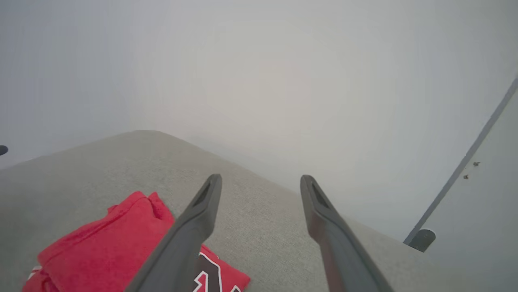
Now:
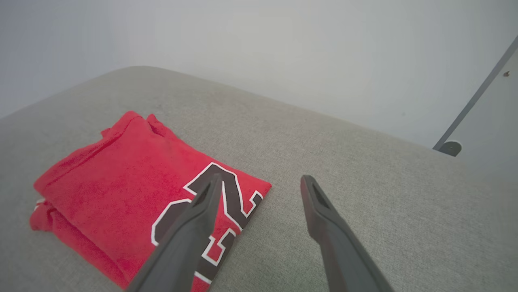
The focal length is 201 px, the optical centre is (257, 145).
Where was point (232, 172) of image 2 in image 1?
[216, 264]
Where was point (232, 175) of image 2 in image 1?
[216, 267]
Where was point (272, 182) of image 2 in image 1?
[252, 274]
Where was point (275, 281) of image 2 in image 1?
out of view
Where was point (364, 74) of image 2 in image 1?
[344, 163]
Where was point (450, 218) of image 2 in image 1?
out of view
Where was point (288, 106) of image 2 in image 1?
[276, 189]
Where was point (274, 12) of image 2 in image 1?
[271, 105]
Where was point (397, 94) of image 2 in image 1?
[373, 183]
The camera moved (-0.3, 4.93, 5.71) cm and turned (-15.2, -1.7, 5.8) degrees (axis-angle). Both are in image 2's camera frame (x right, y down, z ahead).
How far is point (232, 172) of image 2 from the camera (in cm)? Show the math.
In image 1: (216, 264)
Lens distortion: small
Without the rotation = (216, 264) rotated by (15.2, 1.7, -5.8) degrees = (235, 203)
Disparity in y = 203 - 172 = 31 px
Pixels from centre = 203 - 145 = 58 px
Depth = (focal length * move down - pixels from centre * move ahead) / disparity = (201 * 4.93 - 58 * 5.71) / 31 = (990.93 - 331.18) / 31 = 659.75 / 31 = 21.3 cm
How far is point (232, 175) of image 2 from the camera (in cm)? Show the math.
In image 1: (216, 267)
Lens distortion: small
Without the rotation = (216, 267) rotated by (15.2, 1.7, -5.8) degrees = (235, 205)
Disparity in y = 205 - 175 = 30 px
Pixels from centre = 205 - 145 = 60 px
Depth = (focal length * move down - pixels from centre * move ahead) / disparity = (201 * 4.93 - 60 * 5.71) / 30 = (990.93 - 342.6) / 30 = 648.33 / 30 = 21.6 cm
